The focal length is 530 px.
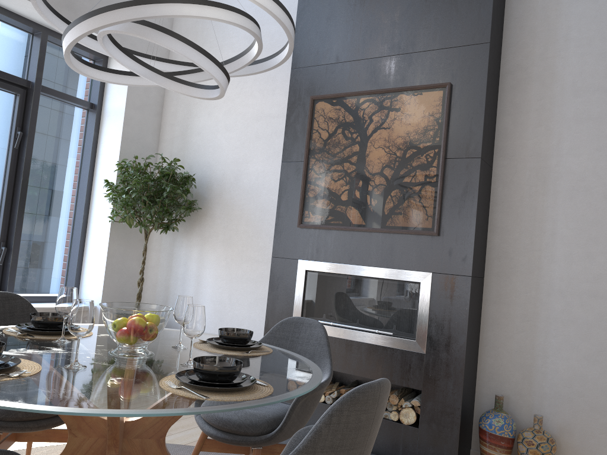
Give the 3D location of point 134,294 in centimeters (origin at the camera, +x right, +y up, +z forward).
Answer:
(-164, -65, 511)

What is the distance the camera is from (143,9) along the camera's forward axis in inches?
67.4

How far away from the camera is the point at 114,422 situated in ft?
5.69

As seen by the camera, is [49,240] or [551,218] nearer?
[551,218]

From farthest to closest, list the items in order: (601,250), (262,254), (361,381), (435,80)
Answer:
1. (262,254)
2. (361,381)
3. (435,80)
4. (601,250)

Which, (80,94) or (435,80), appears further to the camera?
(80,94)

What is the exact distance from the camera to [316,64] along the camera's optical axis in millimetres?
3972

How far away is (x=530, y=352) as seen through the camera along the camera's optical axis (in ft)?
10.7

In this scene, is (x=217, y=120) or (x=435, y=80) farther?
(x=217, y=120)

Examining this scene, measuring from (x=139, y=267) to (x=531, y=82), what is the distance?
3.78m

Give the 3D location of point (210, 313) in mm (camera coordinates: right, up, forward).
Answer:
(-831, -762, 4678)

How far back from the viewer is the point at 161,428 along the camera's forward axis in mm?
2016

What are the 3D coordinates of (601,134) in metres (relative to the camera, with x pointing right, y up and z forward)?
(1.81, 0.57, 3.19)

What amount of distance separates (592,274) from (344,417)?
8.04 ft

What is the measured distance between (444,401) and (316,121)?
83.2 inches

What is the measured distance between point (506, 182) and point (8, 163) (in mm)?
3976

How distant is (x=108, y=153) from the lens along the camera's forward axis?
4967 mm

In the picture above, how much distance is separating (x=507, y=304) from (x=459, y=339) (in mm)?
445

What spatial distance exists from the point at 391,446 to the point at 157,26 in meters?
2.80

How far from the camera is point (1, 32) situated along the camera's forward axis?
438cm

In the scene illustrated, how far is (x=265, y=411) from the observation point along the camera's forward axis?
243 centimetres

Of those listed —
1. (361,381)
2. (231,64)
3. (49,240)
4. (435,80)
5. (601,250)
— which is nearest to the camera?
(231,64)

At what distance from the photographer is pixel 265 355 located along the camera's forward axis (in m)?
2.28
